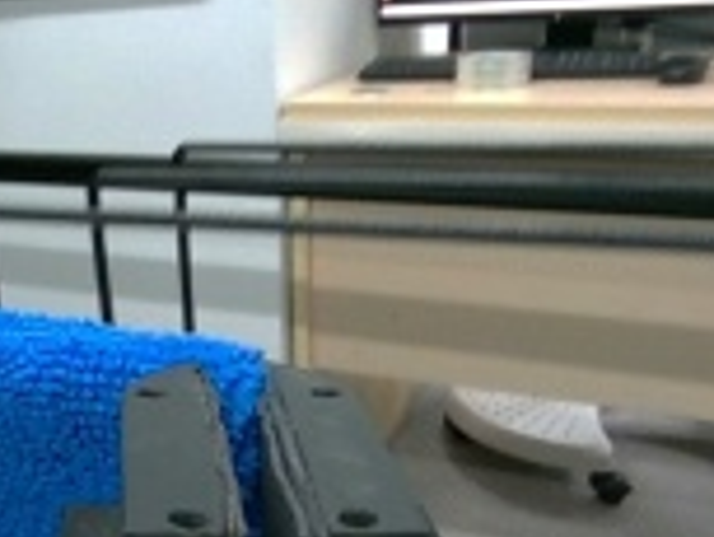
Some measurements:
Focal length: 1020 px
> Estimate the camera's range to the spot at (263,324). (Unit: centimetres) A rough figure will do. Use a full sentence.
Along the camera's viewing axis, the spot at (263,324) is 162cm out.
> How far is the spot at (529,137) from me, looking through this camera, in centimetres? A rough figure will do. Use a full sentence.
The range from the camera to the spot at (529,137) is 139cm.
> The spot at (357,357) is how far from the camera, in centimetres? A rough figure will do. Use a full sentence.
The distance between the lens and the spot at (357,357) is 165cm.
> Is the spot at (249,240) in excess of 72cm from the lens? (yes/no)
yes
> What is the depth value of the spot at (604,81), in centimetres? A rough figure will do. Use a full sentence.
Along the camera's viewing axis, the spot at (604,81) is 156cm out.
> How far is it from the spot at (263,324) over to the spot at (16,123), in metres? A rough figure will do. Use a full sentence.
The estimated distance from the spot at (16,123) to the spot at (263,324) is 0.55m.
